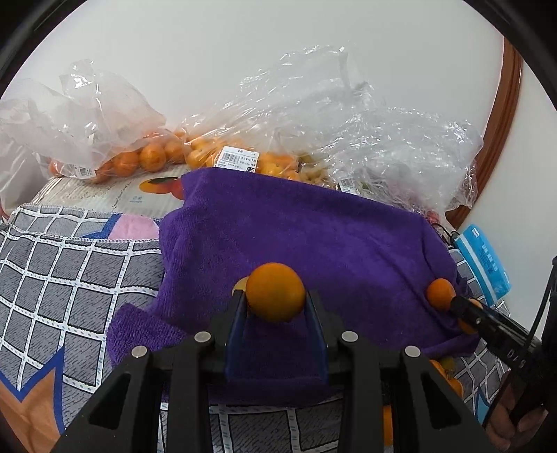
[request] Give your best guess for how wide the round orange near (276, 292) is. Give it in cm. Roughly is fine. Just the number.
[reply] 3
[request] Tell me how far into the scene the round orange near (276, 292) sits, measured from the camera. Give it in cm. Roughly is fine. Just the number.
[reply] 11
